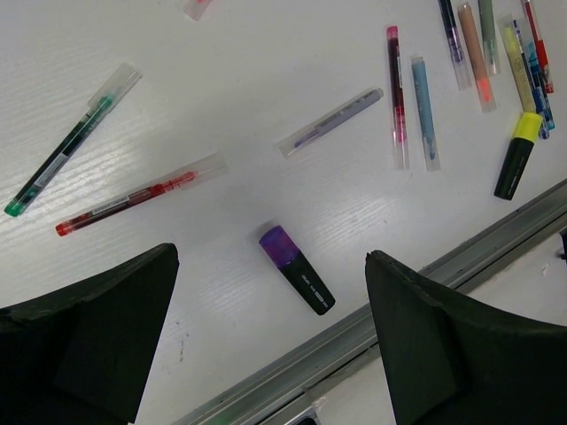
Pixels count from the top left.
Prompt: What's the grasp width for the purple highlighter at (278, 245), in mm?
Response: 25 millimetres.

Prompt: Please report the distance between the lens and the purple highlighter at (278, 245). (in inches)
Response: 12.5 inches.

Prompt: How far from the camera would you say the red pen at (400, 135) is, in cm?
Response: 36.1 centimetres.

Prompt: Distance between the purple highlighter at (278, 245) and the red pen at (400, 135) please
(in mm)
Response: 174 millimetres.

